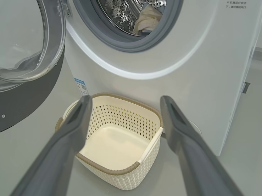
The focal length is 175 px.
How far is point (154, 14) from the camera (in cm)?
50.9
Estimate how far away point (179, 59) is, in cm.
40.1
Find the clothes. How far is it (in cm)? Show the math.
Position in the image: (147, 18)
Edges: (141, 32), (154, 8)
Apparent size = sqrt((154 - 141)^2 + (32 - 8)^2) = 27 px
Actual size ≈ 8.1 cm
Depth = focal length * actual size / apparent size = 175 * 8.1 / 27 = 52.5 cm
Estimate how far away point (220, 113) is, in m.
0.412
